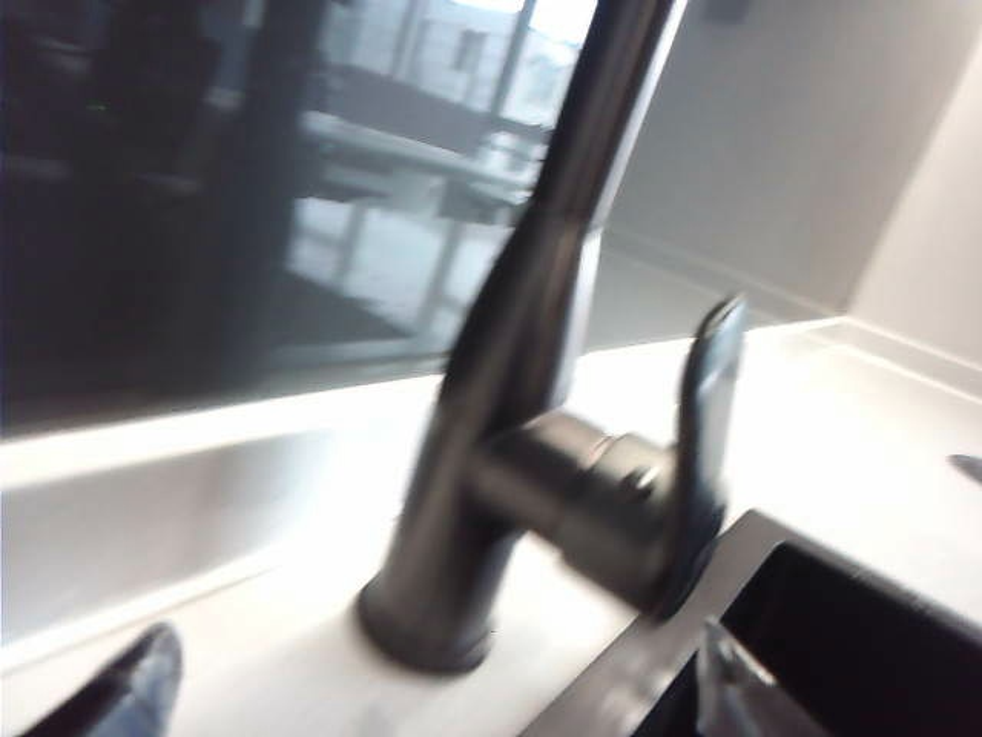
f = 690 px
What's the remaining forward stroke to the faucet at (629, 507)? 6.6cm
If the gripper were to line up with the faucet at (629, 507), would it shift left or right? right
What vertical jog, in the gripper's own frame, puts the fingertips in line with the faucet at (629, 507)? down by 3.1cm
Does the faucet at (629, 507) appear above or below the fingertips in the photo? above
